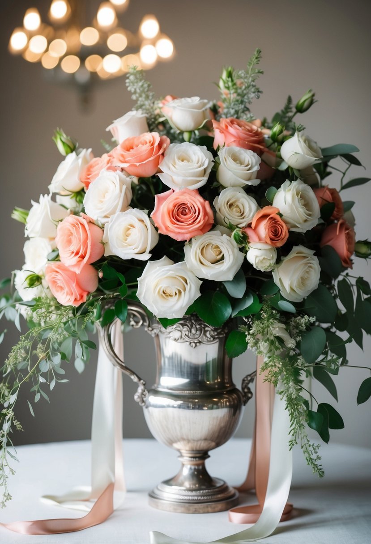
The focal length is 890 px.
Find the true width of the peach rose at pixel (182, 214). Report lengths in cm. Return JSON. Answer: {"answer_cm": 7.4}
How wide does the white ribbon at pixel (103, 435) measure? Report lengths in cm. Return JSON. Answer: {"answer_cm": 4.3}
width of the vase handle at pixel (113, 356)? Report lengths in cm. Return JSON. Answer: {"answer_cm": 6.8}
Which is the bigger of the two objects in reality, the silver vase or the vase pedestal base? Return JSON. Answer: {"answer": "silver vase"}
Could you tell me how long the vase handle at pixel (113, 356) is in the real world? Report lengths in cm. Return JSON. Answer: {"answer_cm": 14.9}
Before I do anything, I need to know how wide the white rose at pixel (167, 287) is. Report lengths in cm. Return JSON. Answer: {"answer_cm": 7.7}
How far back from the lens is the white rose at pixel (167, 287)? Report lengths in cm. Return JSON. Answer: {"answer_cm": 108.3}
